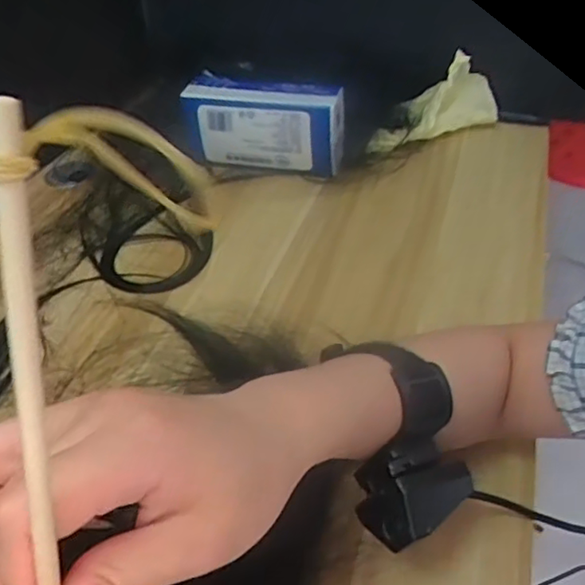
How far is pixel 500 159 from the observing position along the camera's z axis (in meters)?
0.71

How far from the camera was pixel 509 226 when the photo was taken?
2.109 ft

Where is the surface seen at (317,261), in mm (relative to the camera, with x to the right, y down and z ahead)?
(24, -30, 588)

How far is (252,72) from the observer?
0.91m

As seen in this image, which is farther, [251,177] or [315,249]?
[251,177]

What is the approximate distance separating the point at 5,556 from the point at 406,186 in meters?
0.58

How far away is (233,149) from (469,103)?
299 millimetres

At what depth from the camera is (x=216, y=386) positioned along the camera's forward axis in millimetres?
479

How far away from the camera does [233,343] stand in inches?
19.82

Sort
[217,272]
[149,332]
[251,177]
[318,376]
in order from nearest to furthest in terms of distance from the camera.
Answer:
[318,376], [149,332], [217,272], [251,177]

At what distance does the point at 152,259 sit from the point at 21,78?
38.3cm

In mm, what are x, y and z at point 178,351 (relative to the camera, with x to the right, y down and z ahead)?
(-93, 48, 498)

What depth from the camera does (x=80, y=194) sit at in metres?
0.70

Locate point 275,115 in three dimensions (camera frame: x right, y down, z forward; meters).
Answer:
(-0.019, -0.192, 0.664)

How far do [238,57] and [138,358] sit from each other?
53.3cm

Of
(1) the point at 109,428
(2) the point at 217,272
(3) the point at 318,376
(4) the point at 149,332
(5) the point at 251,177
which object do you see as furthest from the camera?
(5) the point at 251,177

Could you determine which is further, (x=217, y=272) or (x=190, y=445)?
(x=217, y=272)

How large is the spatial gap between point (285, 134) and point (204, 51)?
20.3 centimetres

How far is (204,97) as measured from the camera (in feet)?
2.21

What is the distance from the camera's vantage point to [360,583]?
1.154 feet

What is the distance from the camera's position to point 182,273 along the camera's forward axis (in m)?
0.58

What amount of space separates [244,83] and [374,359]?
46.7 centimetres

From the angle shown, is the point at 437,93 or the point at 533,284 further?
the point at 437,93
